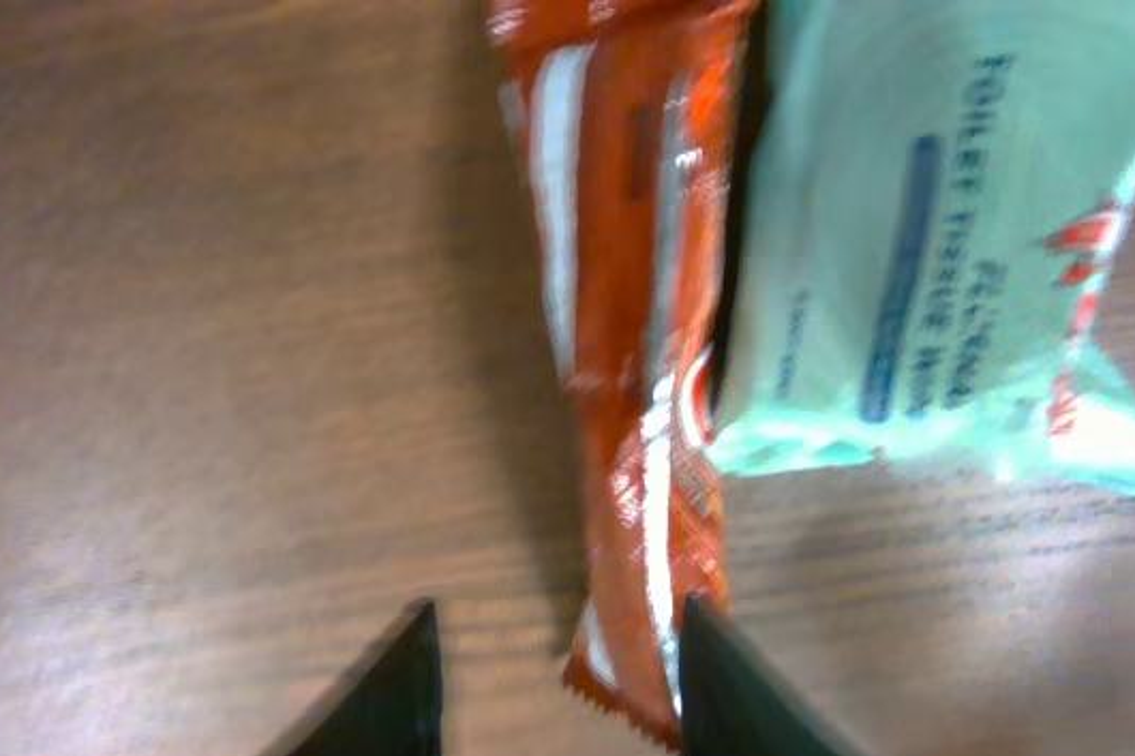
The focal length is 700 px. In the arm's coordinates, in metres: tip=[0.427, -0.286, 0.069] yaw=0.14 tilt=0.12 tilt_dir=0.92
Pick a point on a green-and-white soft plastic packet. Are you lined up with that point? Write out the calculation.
Green-and-white soft plastic packet: at (971, 116)
Where the gripper would land: (535, 416)
Offset right in the picture ≈ 0.064 m
Offset up in the picture ≈ 0.067 m
Picture right, in the arm's axes = (cos(yaw), sin(yaw)) = (cos(0.14), sin(0.14)) = (0.990, 0.140)
Picture up, in the arm's axes = (-sin(yaw), cos(yaw)) = (-0.140, 0.990)
Move = offset right × picture right + offset up × picture up = 0.064 × (0.990, 0.140) + 0.067 × (-0.140, 0.990) = (0.054, 0.075) m
New position = tip + move = (0.427, -0.286) + (0.054, 0.075) = (0.481, -0.211) m
Distance to move = √(0.054² + 0.075²) = 0.092 m
Lined up (within 0.02 m)? 0.092 ≥ 0.02, so no
